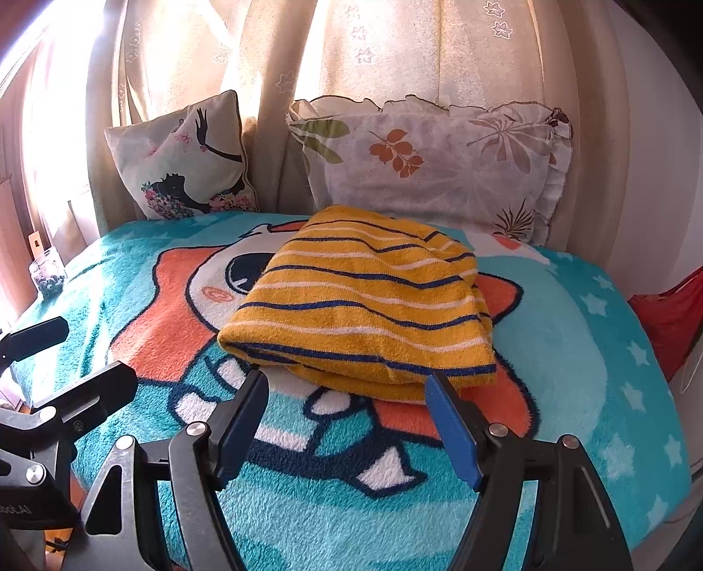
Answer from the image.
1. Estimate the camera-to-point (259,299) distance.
22.1 cm.
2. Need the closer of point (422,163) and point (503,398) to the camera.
Point (503,398).
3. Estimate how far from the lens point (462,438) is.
7.3 cm.
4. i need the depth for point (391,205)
42.4 cm.
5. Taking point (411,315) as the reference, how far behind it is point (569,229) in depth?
17.3 cm.
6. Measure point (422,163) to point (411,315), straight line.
28.0 cm.
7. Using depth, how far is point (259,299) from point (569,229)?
53.4 cm.
